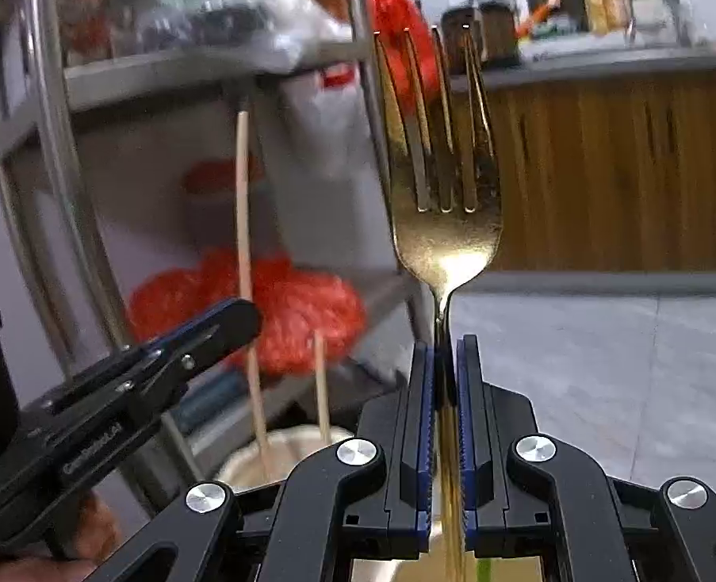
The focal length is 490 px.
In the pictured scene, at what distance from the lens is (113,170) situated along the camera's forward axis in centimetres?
79.8

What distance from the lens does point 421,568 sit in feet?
0.67

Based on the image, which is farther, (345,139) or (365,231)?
(365,231)

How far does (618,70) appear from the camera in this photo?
1.16m

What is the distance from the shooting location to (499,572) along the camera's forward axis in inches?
7.41

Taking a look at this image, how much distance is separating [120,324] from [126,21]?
0.43 m

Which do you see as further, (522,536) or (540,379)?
(540,379)

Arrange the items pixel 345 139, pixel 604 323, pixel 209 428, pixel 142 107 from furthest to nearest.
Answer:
pixel 604 323
pixel 345 139
pixel 142 107
pixel 209 428

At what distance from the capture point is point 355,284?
35.25 inches

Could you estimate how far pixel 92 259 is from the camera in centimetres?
44.0

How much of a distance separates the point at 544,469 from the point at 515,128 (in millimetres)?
1535

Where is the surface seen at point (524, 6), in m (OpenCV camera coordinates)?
(0.701, -1.257, 1.806)

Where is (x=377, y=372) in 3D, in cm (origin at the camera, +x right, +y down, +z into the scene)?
(4.0, 17.5, 104.8)

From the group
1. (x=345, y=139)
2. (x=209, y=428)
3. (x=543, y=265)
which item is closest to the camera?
(x=209, y=428)

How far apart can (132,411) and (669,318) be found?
4.983ft

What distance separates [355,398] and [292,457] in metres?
0.71

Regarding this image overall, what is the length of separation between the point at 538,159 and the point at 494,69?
1.216 ft

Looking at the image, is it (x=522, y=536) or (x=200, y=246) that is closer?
(x=522, y=536)

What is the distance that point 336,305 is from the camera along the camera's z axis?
745mm

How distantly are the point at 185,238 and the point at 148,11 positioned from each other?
19.57 inches

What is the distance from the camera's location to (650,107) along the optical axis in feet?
3.79

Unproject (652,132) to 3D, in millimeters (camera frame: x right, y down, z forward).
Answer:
(850, -456, 1181)

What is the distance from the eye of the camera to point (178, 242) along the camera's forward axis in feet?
3.00
